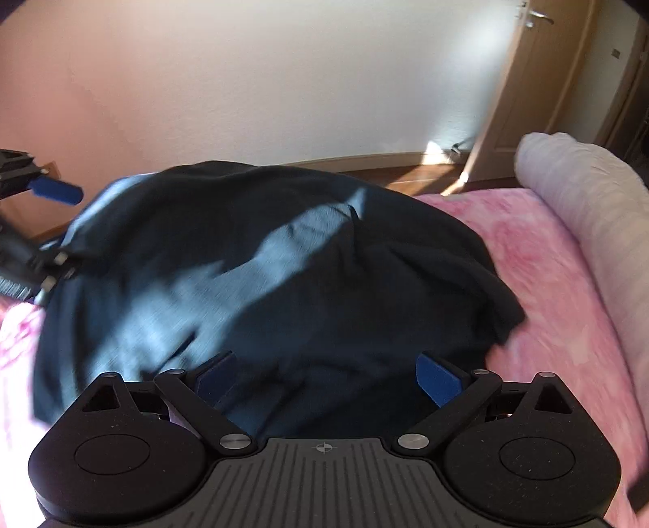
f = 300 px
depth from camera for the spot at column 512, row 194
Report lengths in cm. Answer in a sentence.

From where the picture was taken, the spot at column 512, row 194 is about 43.2 cm away.

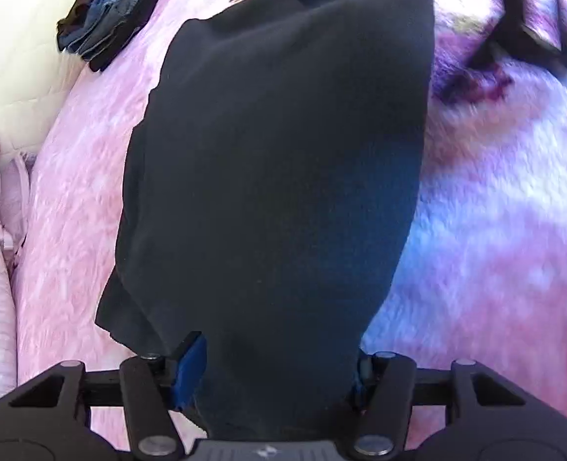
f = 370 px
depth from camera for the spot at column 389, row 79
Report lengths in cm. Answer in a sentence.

From where the picture was taken, the spot at column 389, row 79 is about 14.5 cm away.

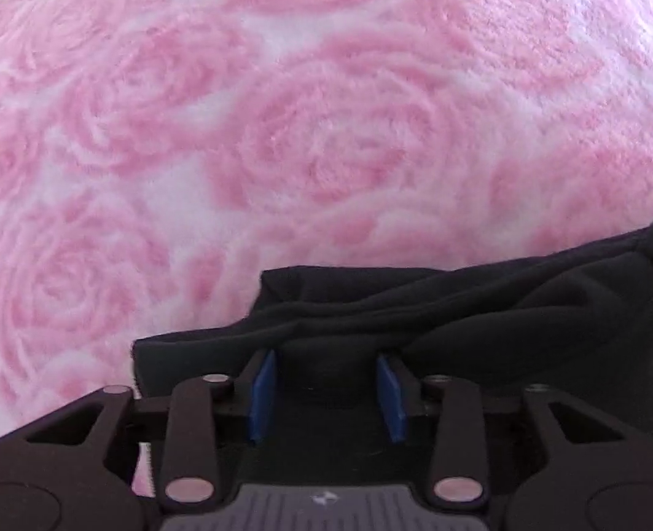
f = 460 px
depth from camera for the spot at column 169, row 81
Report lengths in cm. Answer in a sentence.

From where the picture was taken, the spot at column 169, row 81 is about 21.4 cm away.

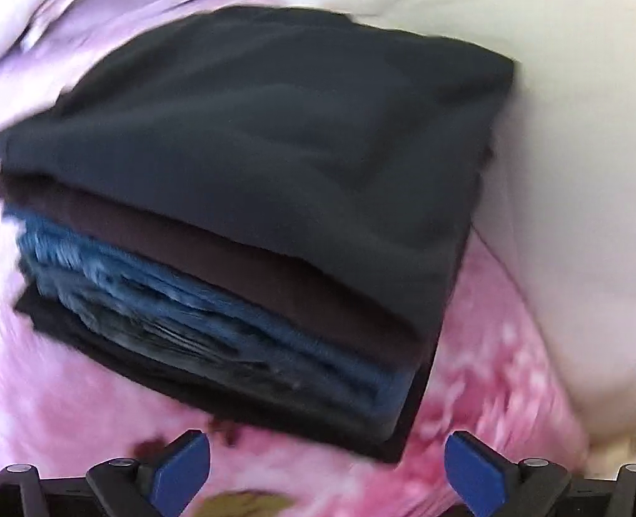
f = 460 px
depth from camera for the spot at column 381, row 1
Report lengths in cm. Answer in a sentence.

From where the picture was taken, the spot at column 381, row 1 is about 46.0 cm away.

